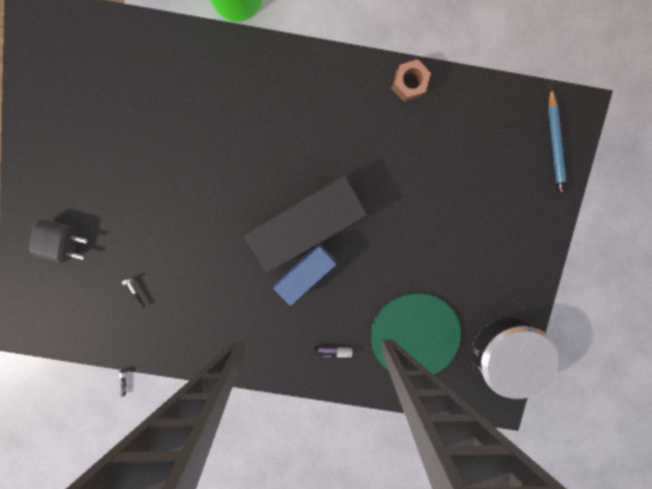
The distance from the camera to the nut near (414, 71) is 13.8 inches.
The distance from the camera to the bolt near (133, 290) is 15.0 inches.
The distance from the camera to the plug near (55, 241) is 14.0 inches.
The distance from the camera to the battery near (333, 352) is 15.5 inches.
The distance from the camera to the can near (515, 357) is 14.6 inches.
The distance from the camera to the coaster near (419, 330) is 15.6 inches.
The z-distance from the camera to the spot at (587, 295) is 15.7 inches.
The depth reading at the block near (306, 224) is 13.9 inches.
